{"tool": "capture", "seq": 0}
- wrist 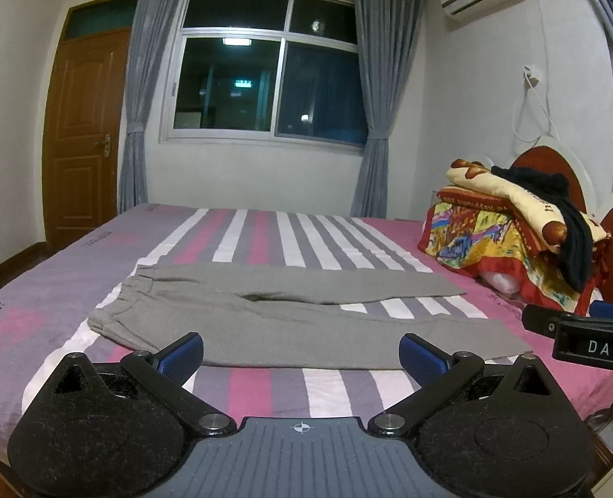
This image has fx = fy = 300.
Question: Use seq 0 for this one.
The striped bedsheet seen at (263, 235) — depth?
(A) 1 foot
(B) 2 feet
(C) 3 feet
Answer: C

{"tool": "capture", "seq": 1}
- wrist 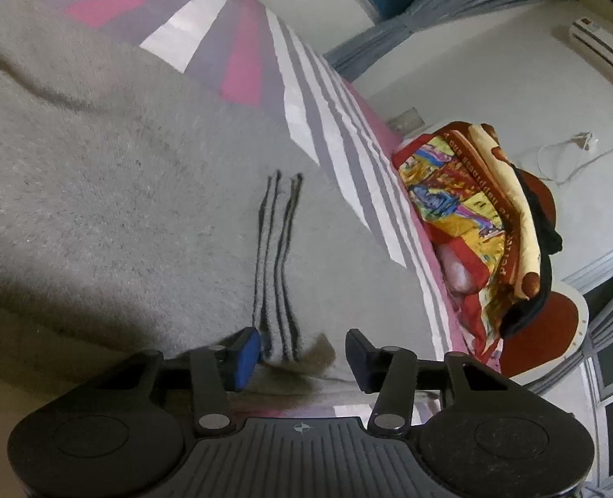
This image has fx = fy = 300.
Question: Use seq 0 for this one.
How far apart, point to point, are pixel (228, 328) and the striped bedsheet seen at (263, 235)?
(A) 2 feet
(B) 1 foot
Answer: A

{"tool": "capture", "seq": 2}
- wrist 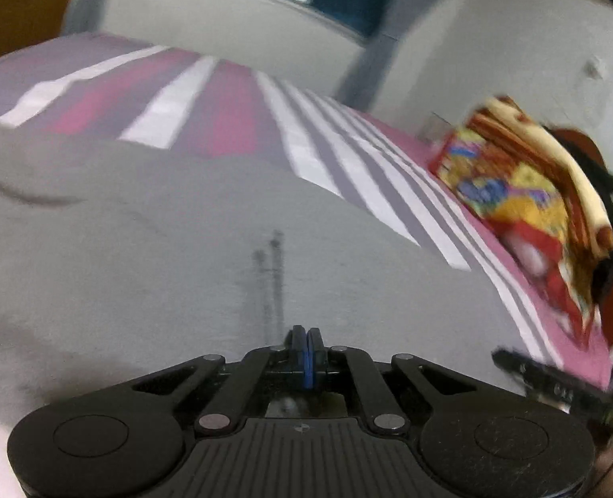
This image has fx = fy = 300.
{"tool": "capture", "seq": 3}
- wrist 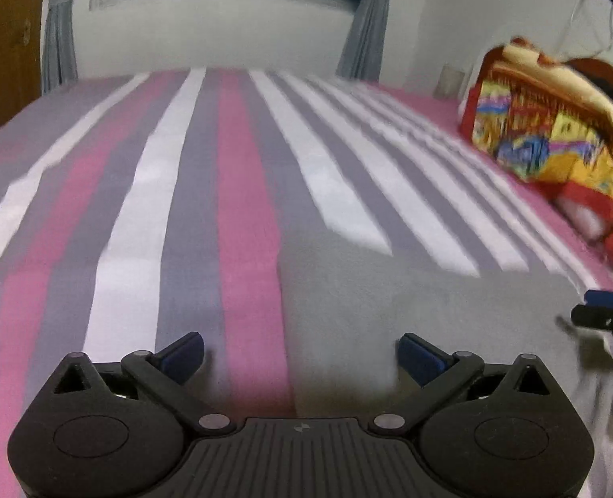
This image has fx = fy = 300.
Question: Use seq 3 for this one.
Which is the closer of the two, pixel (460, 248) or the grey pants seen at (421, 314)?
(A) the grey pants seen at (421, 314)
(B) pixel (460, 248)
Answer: A

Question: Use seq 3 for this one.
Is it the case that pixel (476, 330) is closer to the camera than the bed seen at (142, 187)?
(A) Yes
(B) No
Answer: A

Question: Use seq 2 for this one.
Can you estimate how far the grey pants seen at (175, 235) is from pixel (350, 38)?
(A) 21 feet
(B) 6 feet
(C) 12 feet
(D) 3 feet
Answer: B

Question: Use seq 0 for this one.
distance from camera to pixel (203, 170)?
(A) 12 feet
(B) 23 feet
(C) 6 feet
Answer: C

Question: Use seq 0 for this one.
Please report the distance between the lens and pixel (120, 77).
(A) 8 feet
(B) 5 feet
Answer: B

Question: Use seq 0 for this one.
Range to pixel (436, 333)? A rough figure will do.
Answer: 2 feet.

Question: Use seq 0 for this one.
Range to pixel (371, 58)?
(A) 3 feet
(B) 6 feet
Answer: B

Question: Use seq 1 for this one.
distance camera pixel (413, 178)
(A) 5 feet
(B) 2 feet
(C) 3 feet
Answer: C

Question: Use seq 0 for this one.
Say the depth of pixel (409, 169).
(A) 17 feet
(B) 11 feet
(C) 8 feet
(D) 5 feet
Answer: C

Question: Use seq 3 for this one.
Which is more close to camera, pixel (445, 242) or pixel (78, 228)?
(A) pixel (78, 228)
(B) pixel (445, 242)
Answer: A

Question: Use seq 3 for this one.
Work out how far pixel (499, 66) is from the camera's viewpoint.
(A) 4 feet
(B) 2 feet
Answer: B

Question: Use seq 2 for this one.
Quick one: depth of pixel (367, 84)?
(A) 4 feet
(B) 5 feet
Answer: B

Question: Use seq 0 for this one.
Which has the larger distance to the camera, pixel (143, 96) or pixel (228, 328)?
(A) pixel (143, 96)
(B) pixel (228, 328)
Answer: A

